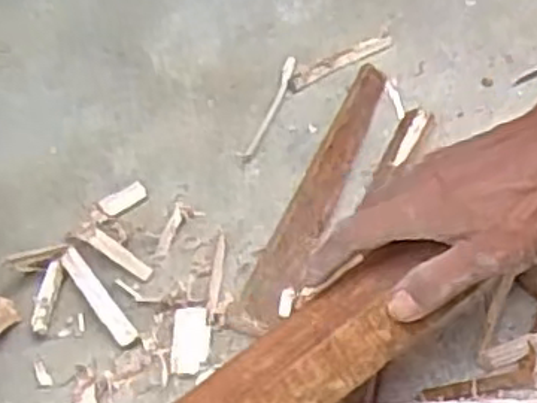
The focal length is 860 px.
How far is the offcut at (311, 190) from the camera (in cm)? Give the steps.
Endpoints: (384, 75), (243, 331)
Physical size ~ 23.2 cm
Apparent size = sqrt((384 - 243)**2 + (331 - 75)**2) = 292 px
Depth = focal length * physical size / apparent size = 860 * 23.2 / 292 = 68.3 cm
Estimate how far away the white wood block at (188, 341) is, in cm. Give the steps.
Endpoints: (195, 306), (187, 376)
Physical size ~ 5.0 cm
Apparent size = sqrt((195 - 187)**2 + (376 - 306)**2) = 70 px
Depth = focal length * physical size / apparent size = 860 * 5.0 / 70 = 61.4 cm
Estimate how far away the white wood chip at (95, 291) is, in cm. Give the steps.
Endpoints: (64, 252), (132, 344)
Physical size ~ 8.3 cm
Apparent size = sqrt((132 - 64)**2 + (344 - 252)**2) = 114 px
Depth = focal length * physical size / apparent size = 860 * 8.3 / 114 = 62.6 cm
